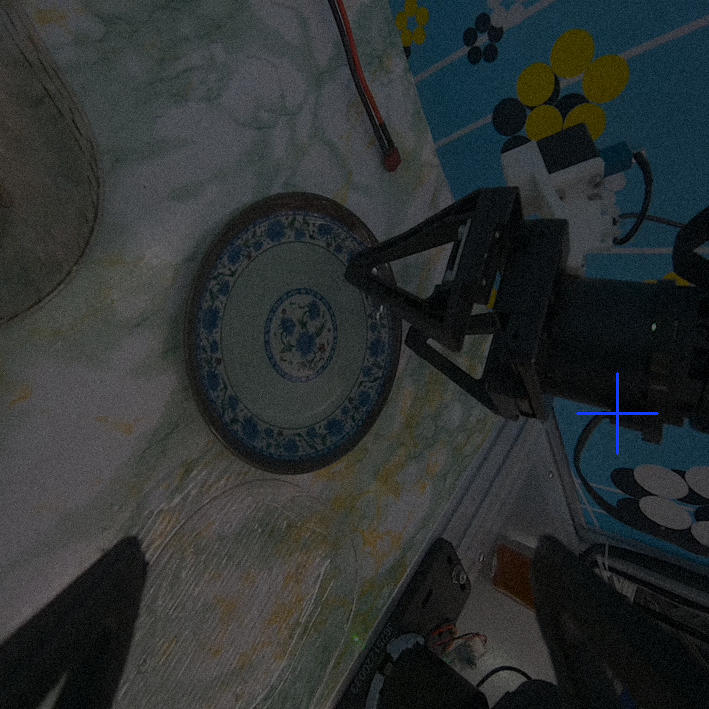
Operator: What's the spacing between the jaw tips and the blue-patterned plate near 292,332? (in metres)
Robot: 0.157 metres in a straight line.
